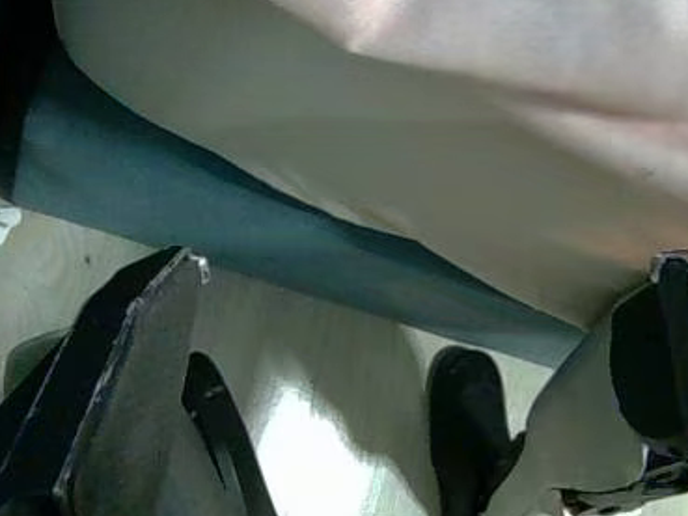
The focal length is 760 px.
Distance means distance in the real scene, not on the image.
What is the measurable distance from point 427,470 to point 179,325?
1.929ft

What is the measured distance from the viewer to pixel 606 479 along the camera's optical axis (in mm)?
377

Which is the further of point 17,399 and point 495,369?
point 495,369

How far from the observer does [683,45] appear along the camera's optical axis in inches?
5.42

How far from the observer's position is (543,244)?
28.5cm

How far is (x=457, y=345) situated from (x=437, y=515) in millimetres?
142

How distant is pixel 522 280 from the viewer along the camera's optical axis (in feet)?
1.077

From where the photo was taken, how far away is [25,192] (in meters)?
0.464

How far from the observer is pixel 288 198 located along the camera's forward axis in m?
0.368

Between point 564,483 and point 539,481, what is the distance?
0.066 meters

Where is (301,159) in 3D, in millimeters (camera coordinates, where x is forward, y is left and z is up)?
(300, 17, 40)

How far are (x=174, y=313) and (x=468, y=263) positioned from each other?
0.248 meters

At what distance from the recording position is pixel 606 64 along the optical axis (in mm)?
146

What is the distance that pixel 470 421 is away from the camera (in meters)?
0.651

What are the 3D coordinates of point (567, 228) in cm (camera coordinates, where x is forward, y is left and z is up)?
(25.9, -7.7, 1.1)

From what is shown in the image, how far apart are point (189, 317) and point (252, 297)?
52.3 cm

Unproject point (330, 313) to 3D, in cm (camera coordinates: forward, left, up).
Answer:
(64.8, 1.1, -4.5)

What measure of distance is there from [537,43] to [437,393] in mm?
545

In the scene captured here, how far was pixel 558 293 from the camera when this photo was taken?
32.9 cm
